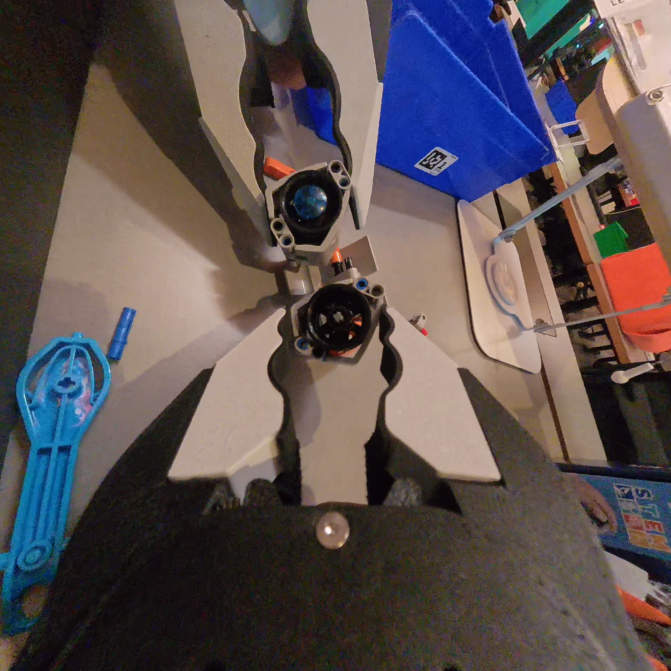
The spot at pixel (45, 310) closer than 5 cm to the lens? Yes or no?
no
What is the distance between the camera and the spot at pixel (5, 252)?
about 10.3 cm
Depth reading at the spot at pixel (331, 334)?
about 13.2 cm
